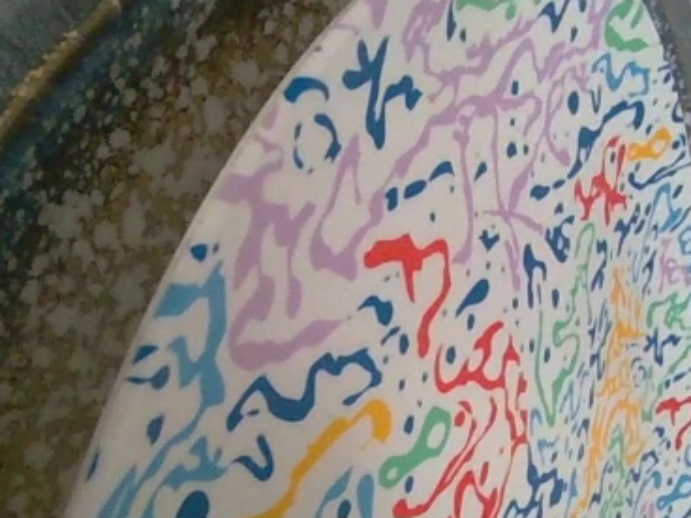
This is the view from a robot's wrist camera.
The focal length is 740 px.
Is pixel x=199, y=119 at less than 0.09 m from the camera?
No
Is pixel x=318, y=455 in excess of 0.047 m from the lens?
Yes
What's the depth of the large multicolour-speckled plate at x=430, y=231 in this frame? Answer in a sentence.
The large multicolour-speckled plate at x=430, y=231 sits about 0.117 m away.
